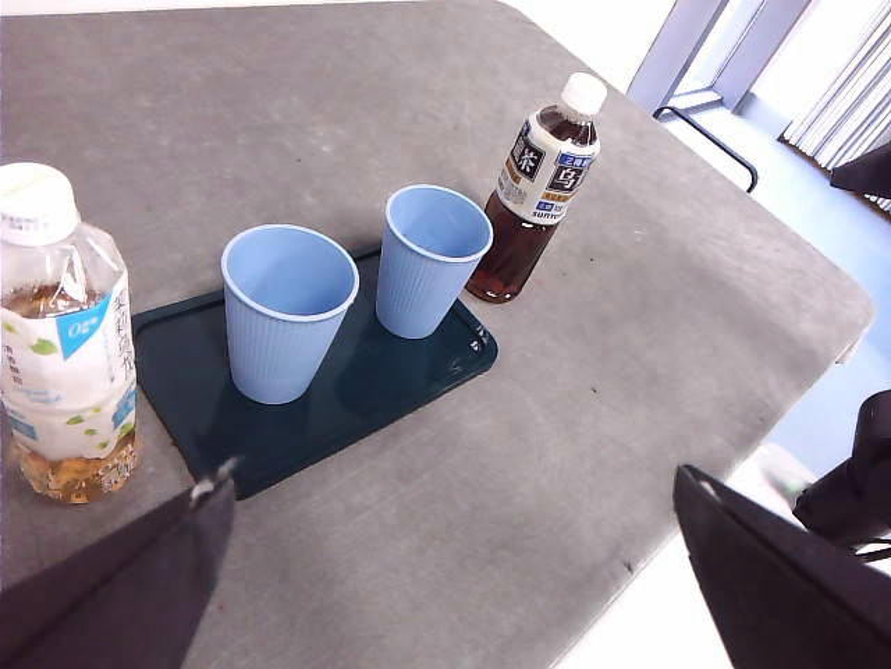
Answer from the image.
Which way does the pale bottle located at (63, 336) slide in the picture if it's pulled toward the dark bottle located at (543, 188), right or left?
right

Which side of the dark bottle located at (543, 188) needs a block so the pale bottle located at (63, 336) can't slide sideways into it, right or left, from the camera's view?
left

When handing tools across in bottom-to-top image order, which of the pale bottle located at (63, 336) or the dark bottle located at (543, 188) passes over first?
the pale bottle

